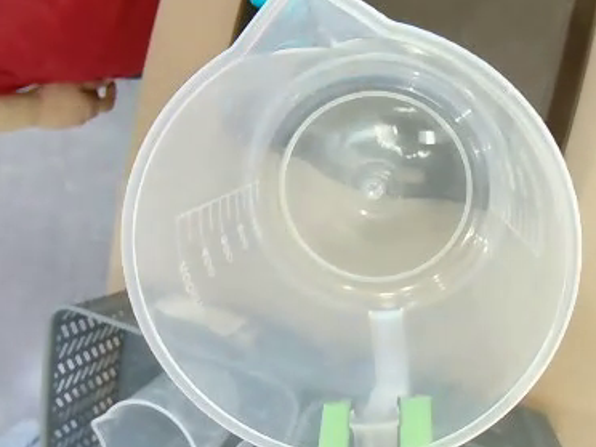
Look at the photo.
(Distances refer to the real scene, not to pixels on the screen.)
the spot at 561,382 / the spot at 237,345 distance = 42.8 centimetres
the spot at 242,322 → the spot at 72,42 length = 56.5 centimetres
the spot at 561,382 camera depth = 47.2 centimetres
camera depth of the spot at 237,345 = 14.4 centimetres
